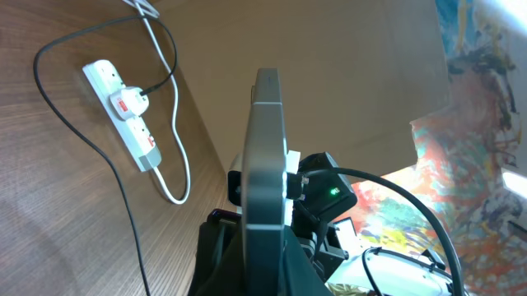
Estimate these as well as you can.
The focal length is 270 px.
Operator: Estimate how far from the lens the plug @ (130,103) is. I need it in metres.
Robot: The plug @ (130,103) sits about 0.431 m away.
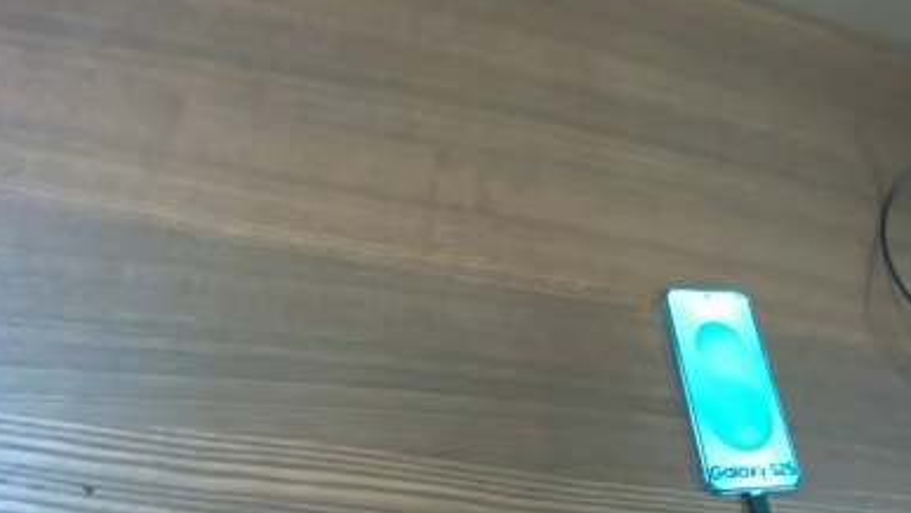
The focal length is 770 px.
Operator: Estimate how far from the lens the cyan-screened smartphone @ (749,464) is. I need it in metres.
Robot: The cyan-screened smartphone @ (749,464) sits about 0.486 m away.
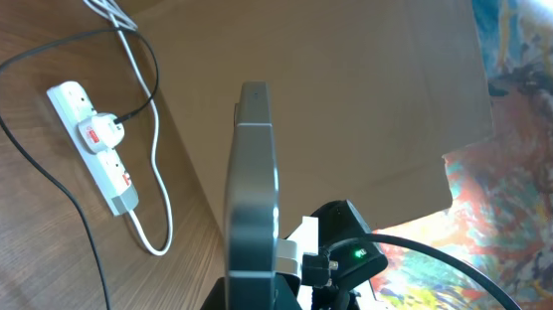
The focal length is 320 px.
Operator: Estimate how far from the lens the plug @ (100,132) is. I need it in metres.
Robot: The plug @ (100,132) sits about 0.431 m away.
